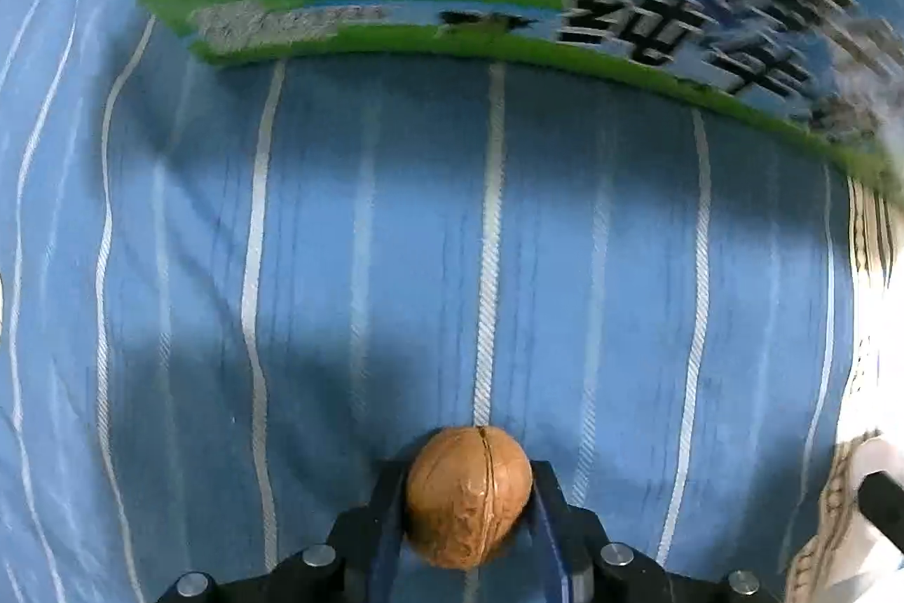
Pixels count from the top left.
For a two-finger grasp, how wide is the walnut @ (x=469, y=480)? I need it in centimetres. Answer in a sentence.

Measured across, the walnut @ (x=469, y=480) comes to 3.0 centimetres.

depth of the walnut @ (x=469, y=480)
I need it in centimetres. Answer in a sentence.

The camera is separated from the walnut @ (x=469, y=480) by 9.8 centimetres.

